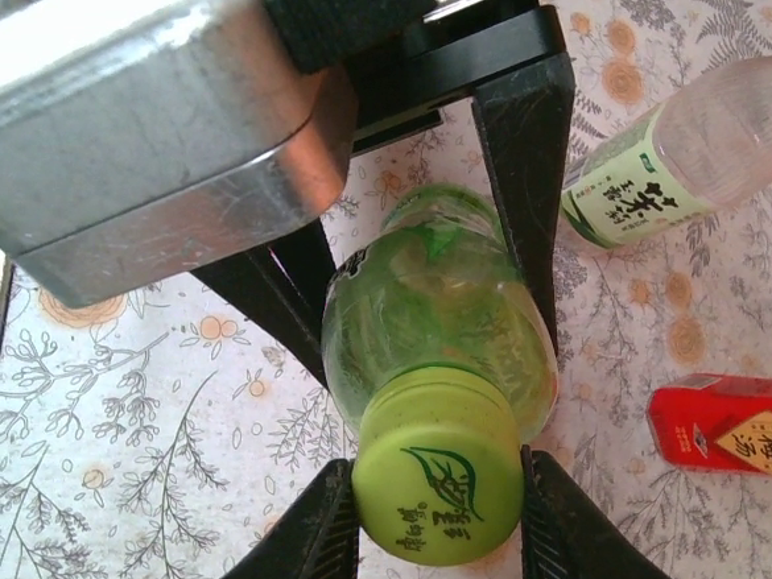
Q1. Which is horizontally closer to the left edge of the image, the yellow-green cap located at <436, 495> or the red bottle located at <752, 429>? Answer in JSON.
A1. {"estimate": "the yellow-green cap"}

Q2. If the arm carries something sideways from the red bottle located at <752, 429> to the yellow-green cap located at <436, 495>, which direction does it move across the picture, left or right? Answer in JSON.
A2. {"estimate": "left"}

